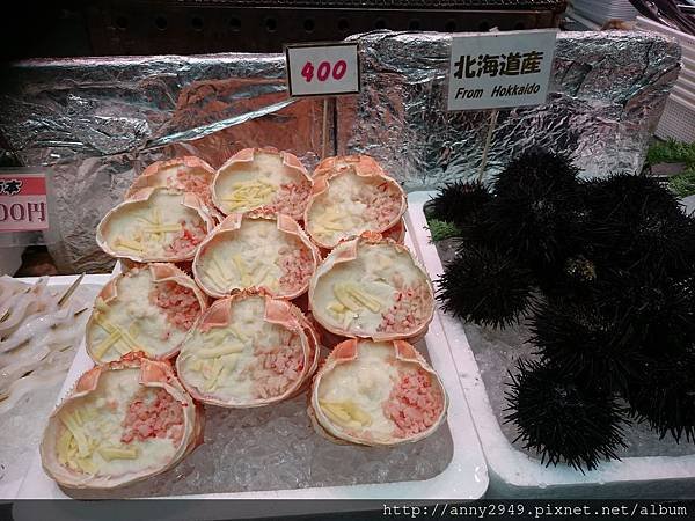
Q1. Would you say the red price tag seen at [322, 68] is wider than 34 millimeters?
(a) Yes
(b) No
A1. a

Q2. Length of the spiny sea urchin shell seen at [564, 418]?
(a) 93 millimeters
(b) 48 millimeters
(c) 180 millimeters
A2. a

Q3. Which one is closer up, the stuffed crab shell seen at [121, 425] or the red price tag seen at [322, 68]?
(a) the red price tag
(b) the stuffed crab shell
A3. b

Q4. Estimate the camera's range to the spiny sea urchin shell seen at [564, 418].
(a) 617 millimeters
(b) 372 millimeters
(c) 1022 millimeters
A4. a

Q5. Jaw opening for the stuffed crab shell seen at [121, 425]?
(a) 220 millimeters
(b) 112 millimeters
A5. b

Q6. At what distance from the camera does the crab shell seen at [146, 380] appear?
(a) 418 millimeters
(b) 620 millimeters
A6. b

Q7. Give me the width of the crab shell seen at [146, 380], please.
(a) 112 millimeters
(b) 213 millimeters
A7. a

